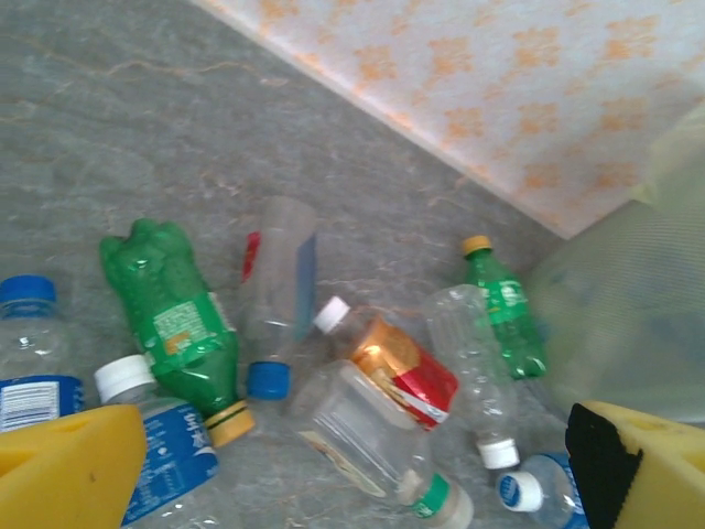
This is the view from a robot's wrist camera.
Using only one horizontal arrow key, which one, right or left, walks a crosshair from the blue-labelled bottle near (40, 391) onto the green bottle near (508, 308)? -> right
In standard image pixel coordinates, would the check x(the green bottle near (508, 308)) < x(the blue-labelled bottle near (40, 391)) pass? -> no
